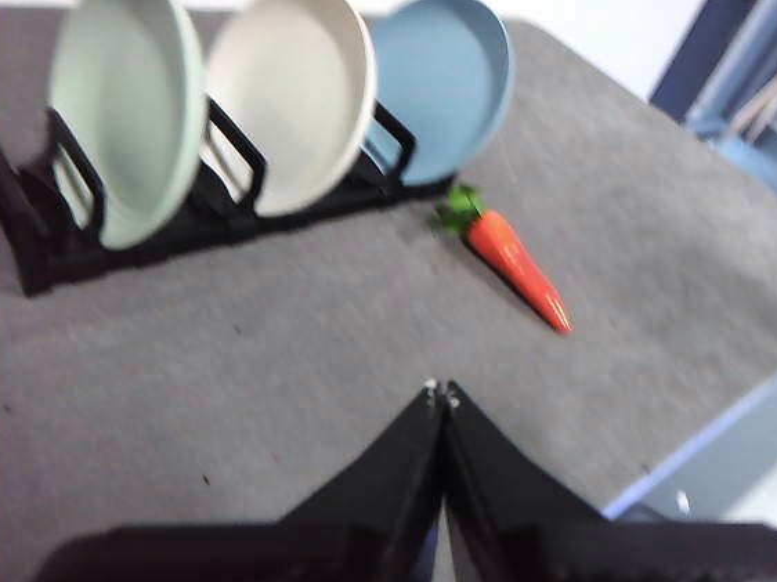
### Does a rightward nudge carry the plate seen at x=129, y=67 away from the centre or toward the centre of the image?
toward the centre

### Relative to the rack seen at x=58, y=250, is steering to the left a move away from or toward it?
toward

